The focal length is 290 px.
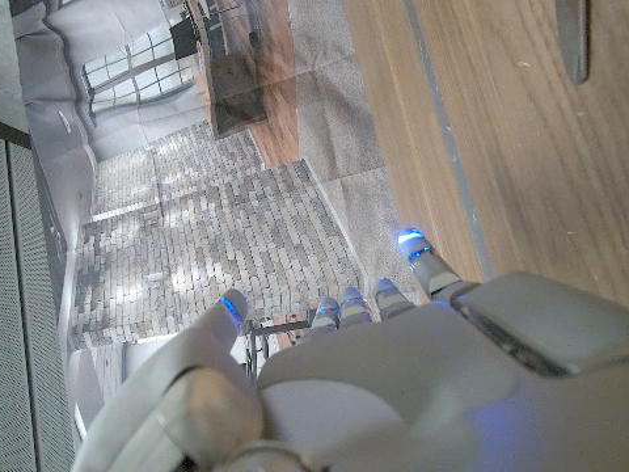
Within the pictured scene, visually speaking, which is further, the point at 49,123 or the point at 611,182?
the point at 49,123

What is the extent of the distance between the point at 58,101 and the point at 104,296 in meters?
0.480

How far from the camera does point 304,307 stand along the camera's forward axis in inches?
22.68

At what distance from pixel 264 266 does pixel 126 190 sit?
380 mm

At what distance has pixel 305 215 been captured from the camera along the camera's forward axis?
588mm

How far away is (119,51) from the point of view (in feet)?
2.227

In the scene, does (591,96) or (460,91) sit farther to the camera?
(460,91)

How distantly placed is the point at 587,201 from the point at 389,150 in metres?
0.360

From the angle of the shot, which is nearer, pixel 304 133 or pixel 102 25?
pixel 304 133

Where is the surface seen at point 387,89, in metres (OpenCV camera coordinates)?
(0.096, -0.184, 0.428)

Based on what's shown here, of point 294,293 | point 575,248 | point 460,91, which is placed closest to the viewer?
point 575,248

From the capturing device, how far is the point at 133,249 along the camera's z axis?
0.627m

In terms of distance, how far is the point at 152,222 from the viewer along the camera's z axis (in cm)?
62.7

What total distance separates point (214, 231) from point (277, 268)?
0.520 feet

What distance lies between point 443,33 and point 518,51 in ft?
0.290

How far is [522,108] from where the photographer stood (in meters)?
0.177

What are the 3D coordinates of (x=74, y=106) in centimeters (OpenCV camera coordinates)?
(-60.7, -30.0, 66.9)

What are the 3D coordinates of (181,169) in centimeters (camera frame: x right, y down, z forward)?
(-30.3, -13.7, 62.8)

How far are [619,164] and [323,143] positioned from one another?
0.491m

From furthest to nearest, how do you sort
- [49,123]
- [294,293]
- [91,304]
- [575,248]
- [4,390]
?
[4,390] > [49,123] > [91,304] > [294,293] > [575,248]

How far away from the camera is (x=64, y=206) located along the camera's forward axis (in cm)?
65.7

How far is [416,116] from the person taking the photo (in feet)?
1.118

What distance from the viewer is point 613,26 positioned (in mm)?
123
